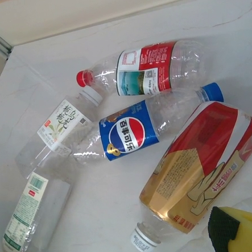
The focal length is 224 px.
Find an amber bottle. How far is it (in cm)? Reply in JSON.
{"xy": [201, 171], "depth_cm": 22.2}
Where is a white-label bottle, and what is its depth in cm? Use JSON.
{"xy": [61, 125], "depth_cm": 38.1}
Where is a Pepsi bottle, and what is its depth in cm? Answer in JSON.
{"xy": [132, 133], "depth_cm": 30.5}
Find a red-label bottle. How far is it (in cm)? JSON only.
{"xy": [149, 71], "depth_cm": 33.3}
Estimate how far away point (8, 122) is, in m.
0.562
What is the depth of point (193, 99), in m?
0.303
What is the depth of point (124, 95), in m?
0.393
